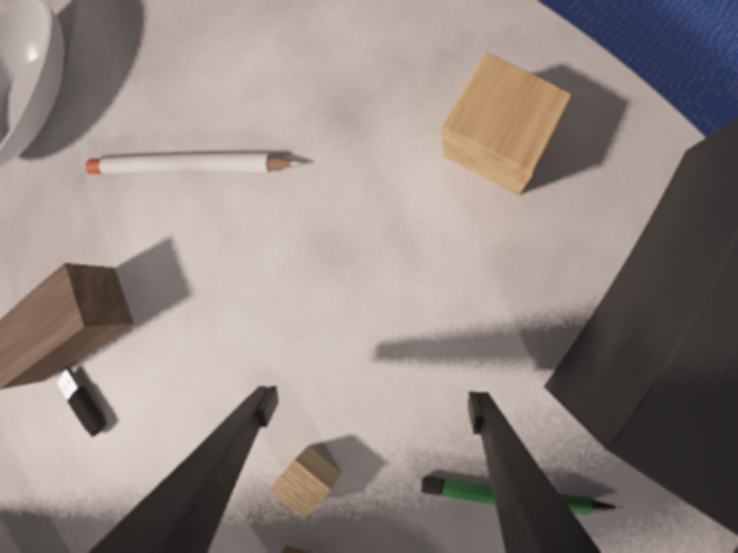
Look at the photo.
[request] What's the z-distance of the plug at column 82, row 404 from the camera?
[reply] I'd estimate 0.194 m.
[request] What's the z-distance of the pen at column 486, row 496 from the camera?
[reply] I'd estimate 0.161 m.
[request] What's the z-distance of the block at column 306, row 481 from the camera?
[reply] I'd estimate 0.162 m.
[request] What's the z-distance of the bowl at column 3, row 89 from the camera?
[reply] I'd estimate 0.224 m.
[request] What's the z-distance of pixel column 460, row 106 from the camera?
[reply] I'd estimate 0.142 m.
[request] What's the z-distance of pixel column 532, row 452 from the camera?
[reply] I'd estimate 0.165 m.
